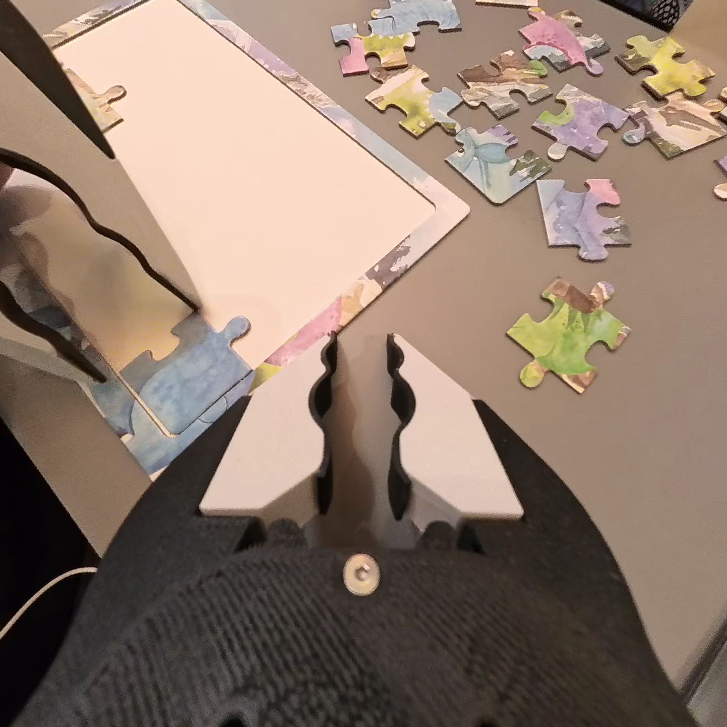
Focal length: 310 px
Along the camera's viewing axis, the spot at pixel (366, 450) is 14.2 centimeters out.
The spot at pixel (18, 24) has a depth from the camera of 9.8 centimeters.
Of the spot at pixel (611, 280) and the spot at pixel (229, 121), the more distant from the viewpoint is the spot at pixel (229, 121).
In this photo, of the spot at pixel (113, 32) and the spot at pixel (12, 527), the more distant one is the spot at pixel (113, 32).
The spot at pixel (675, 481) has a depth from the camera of 13.9 centimeters.
